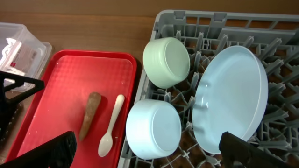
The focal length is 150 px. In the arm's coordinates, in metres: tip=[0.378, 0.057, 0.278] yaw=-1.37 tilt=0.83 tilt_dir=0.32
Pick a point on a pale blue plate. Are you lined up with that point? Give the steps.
Pale blue plate: pixel (233, 93)
Where the gripper would land if lowered vertically: (161, 144)
Offset right in the picture ≈ 0.131 m
Offset up in the picture ≈ 0.084 m
Picture right, in the arm's axes = (cos(yaw), sin(yaw)) = (cos(-1.37), sin(-1.37)) = (0.199, -0.980)
Picture up, in the arm's axes = (-sin(yaw), cos(yaw)) = (0.980, 0.199)
Move = offset right × picture right + offset up × picture up = 0.131 × (0.199, -0.980) + 0.084 × (0.980, 0.199) = (0.108, -0.112) m
Target = tip + move = (0.378, 0.057) + (0.108, -0.112) = (0.486, -0.055) m
Distance to move = √(0.108² + (-0.112)²) = 0.156 m
Lined up (within 0.02 m)? 0.156 ≥ 0.02, so no
